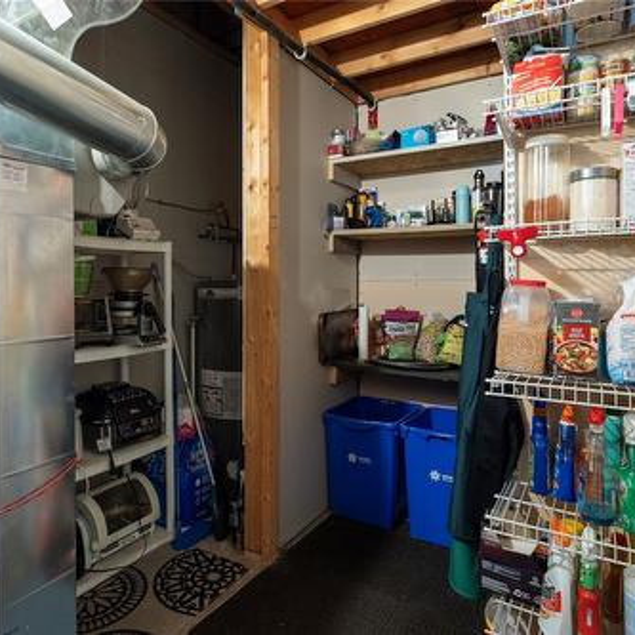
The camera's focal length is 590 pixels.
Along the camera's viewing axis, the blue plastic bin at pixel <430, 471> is 7 feet out.
